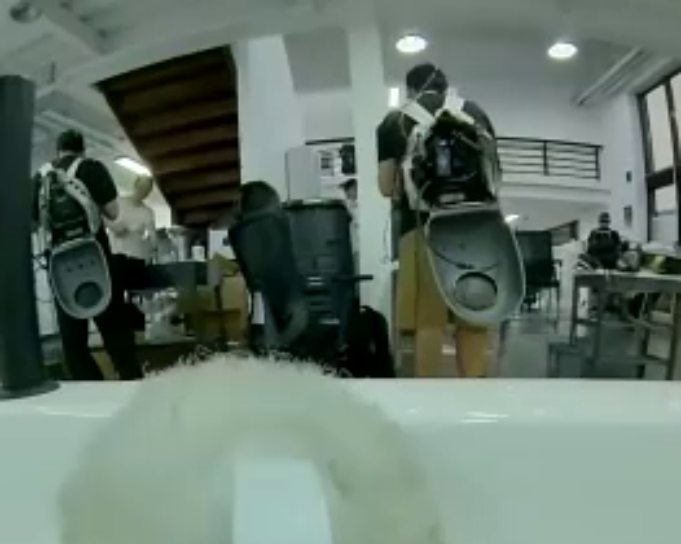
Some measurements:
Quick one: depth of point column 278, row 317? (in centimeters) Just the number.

177.3

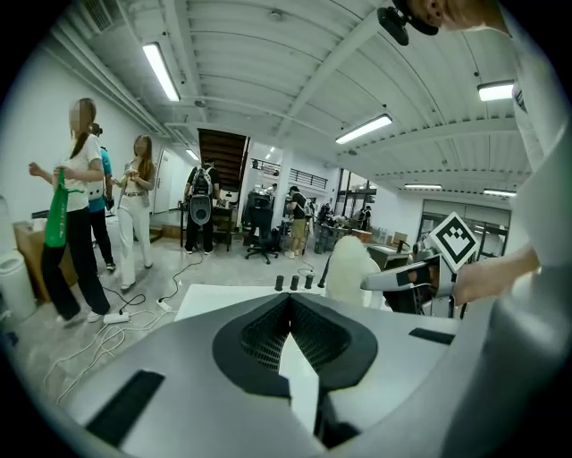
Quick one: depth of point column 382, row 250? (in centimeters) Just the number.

144.0

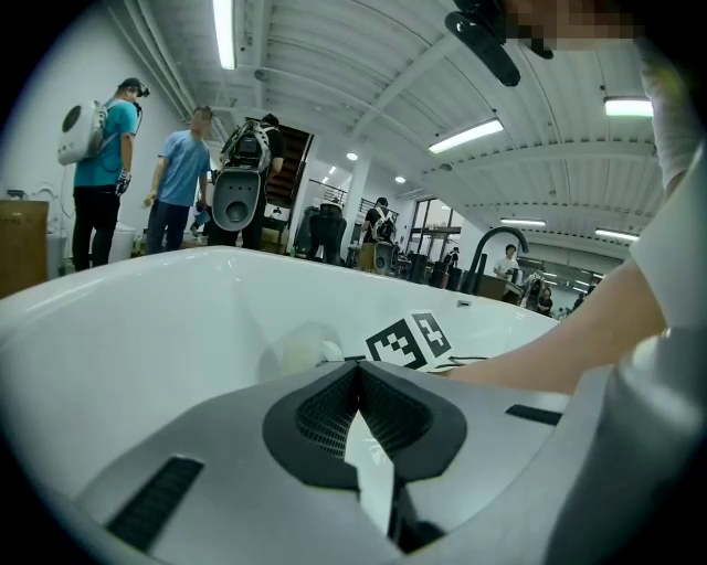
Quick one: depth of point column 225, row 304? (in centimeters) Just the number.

25.4

